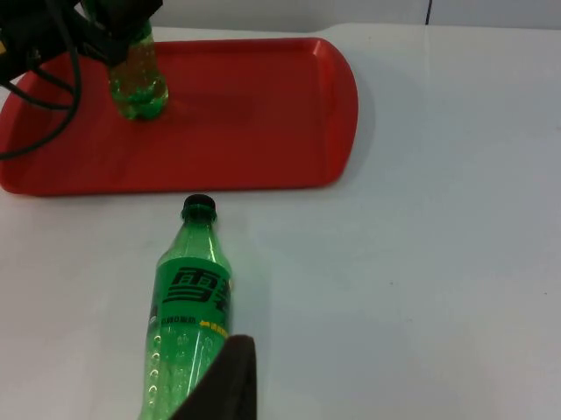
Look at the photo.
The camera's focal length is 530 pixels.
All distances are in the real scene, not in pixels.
Query: how far the spot at (88, 80) from the spot at (516, 338)
Result: It comes to 55.8 centimeters.
Query: i need the depth for the spot at (79, 287)
Result: 46.8 centimeters or so.
Query: Depth comparison between the spot at (88, 80) and the spot at (463, 229): which is farther?
Result: The spot at (88, 80), it's more distant.
Query: depth of the spot at (516, 338)
Result: That's 41.8 centimeters.
